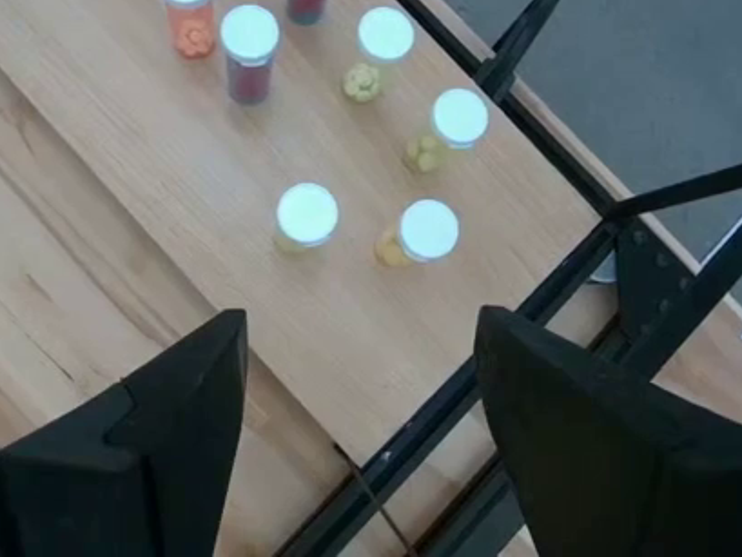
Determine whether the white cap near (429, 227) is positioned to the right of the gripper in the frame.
yes
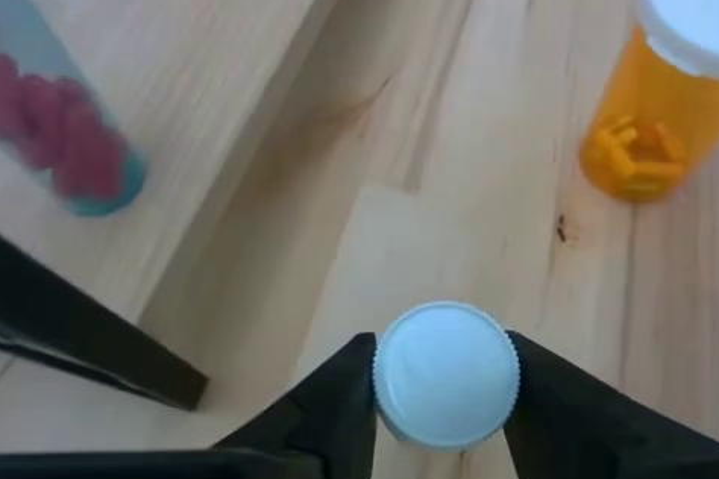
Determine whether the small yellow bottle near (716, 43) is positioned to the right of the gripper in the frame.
yes
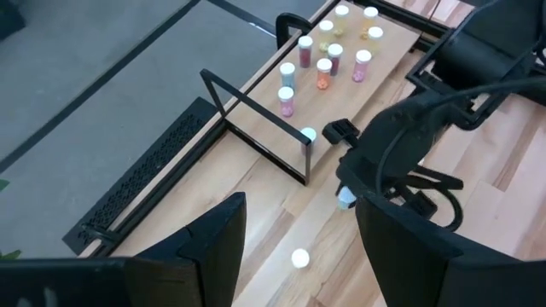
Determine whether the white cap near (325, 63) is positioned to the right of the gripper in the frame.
yes
